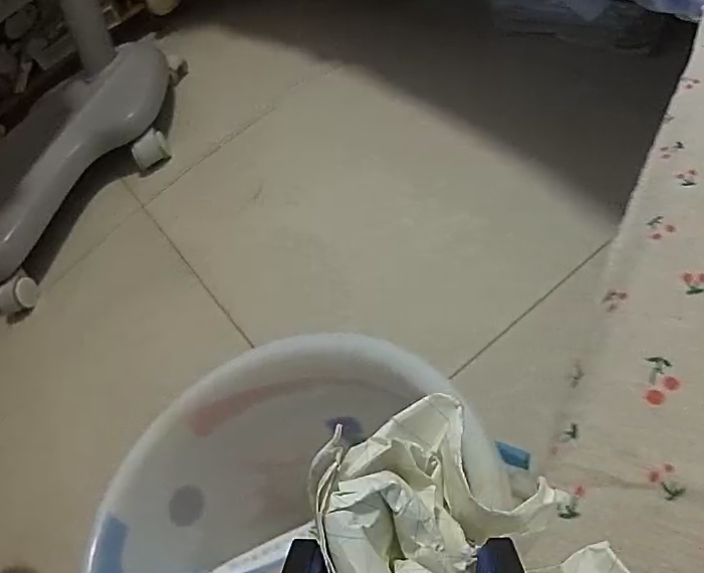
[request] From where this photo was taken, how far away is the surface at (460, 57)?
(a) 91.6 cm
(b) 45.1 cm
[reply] (a)
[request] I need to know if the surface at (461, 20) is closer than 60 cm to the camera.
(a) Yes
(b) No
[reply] (b)
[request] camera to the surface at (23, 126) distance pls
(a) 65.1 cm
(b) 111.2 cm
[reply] (b)
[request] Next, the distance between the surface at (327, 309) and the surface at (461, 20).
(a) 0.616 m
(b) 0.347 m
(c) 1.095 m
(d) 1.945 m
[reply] (a)
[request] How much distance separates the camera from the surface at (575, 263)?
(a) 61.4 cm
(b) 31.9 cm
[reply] (a)
